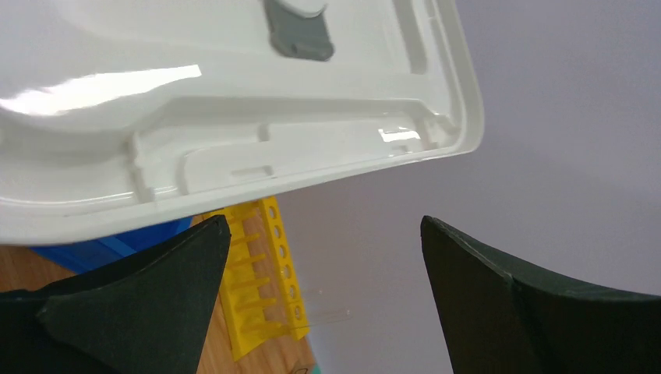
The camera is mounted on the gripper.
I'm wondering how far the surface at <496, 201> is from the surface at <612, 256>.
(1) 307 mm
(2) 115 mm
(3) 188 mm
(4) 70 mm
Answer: (3) 188 mm
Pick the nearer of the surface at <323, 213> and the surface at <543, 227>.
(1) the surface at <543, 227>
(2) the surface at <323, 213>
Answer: (1) the surface at <543, 227>
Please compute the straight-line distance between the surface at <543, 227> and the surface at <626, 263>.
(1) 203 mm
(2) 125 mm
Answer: (2) 125 mm
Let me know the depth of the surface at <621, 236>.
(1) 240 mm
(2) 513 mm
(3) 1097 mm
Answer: (2) 513 mm
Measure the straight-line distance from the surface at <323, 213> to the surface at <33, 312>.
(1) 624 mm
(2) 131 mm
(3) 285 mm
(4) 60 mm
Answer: (1) 624 mm
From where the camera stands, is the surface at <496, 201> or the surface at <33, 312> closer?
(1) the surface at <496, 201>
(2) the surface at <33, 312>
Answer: (2) the surface at <33, 312>
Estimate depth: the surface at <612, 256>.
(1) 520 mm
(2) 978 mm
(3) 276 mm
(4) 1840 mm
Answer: (1) 520 mm
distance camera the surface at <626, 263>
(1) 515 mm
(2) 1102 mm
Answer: (1) 515 mm
